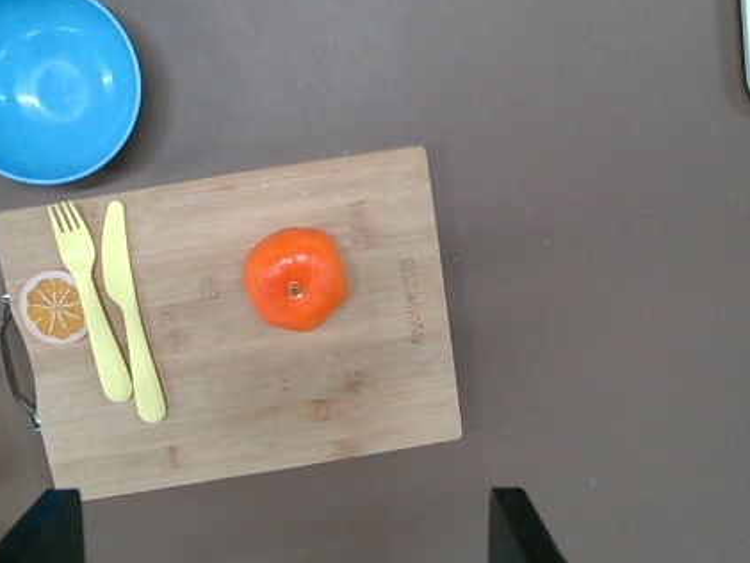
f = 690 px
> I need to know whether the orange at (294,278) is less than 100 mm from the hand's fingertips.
No.
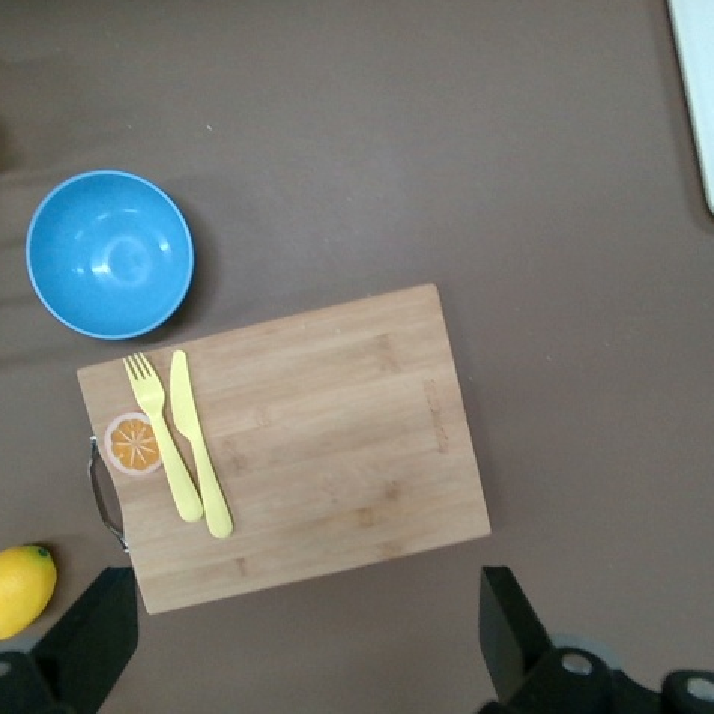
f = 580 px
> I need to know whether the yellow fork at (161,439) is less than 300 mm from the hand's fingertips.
No.
